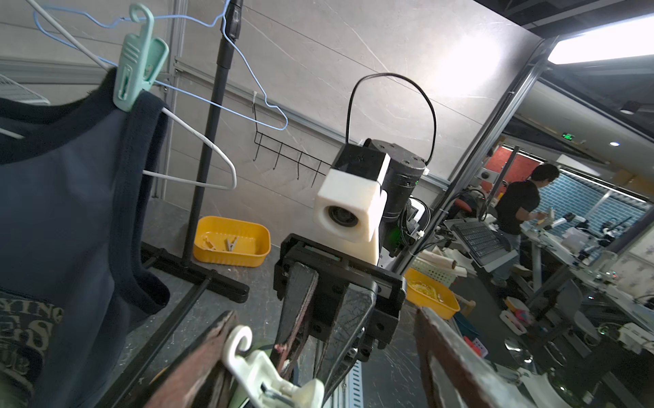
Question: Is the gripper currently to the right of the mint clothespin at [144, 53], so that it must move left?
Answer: yes

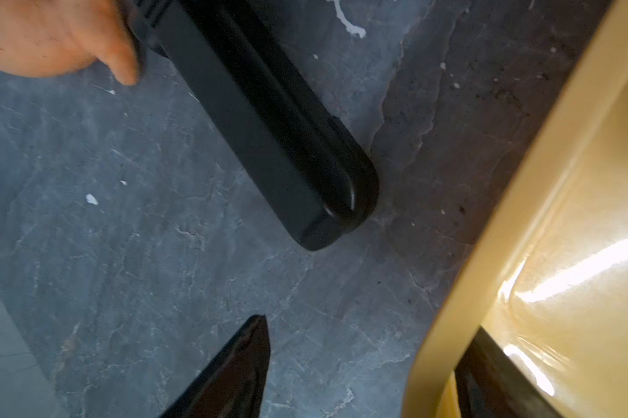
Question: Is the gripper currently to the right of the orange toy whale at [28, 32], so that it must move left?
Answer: yes

